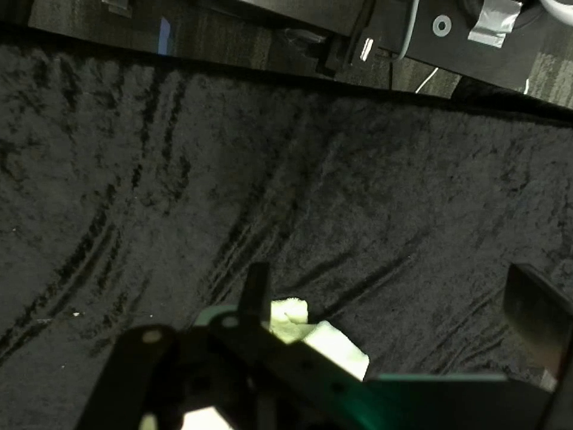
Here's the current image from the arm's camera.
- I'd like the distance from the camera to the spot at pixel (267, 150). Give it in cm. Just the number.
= 43.5
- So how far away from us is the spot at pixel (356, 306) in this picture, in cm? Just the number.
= 51.5
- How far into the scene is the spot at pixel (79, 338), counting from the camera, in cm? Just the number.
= 47.9
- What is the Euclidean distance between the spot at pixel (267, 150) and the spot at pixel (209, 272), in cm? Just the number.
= 14.6
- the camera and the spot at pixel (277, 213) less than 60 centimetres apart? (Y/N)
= Y
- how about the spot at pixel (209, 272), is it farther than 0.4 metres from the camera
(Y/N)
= Y
